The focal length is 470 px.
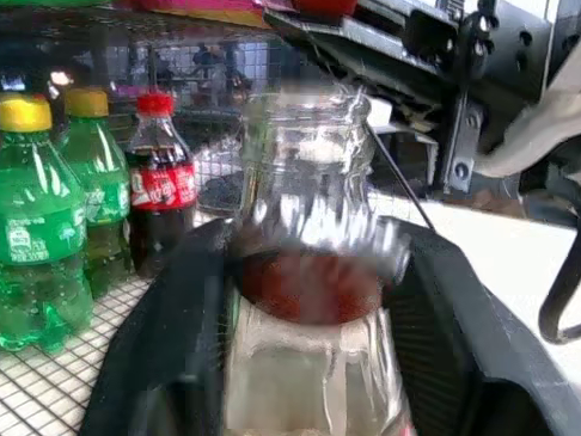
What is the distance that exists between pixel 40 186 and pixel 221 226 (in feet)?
0.824

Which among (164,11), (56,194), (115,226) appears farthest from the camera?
(115,226)

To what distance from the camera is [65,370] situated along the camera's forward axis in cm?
30.5

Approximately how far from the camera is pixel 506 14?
0.510 feet

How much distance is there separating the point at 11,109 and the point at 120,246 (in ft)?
0.546

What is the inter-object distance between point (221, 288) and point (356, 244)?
0.024 m

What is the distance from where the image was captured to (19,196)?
29.0 centimetres

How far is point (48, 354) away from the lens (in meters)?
0.320

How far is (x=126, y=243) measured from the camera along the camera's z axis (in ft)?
1.381

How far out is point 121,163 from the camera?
0.392 metres

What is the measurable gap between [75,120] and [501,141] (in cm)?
30.3

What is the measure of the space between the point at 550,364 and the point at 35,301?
327mm

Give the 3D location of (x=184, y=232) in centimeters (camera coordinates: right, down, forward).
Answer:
(-10.0, 1.3, 44.8)

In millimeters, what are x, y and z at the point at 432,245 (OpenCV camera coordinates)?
(25, 5, 85)

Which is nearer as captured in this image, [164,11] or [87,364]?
[164,11]

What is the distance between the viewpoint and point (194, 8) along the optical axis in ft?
0.776

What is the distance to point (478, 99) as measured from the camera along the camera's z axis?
0.164 meters

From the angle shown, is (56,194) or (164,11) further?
(56,194)

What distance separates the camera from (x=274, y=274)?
8.4 cm

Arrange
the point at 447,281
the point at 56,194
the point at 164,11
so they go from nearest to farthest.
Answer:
the point at 447,281
the point at 164,11
the point at 56,194

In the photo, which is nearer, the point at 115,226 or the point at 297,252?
the point at 297,252

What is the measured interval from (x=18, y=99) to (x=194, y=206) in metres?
0.200

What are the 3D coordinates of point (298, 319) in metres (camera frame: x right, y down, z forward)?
(0.001, 0.019, 0.088)
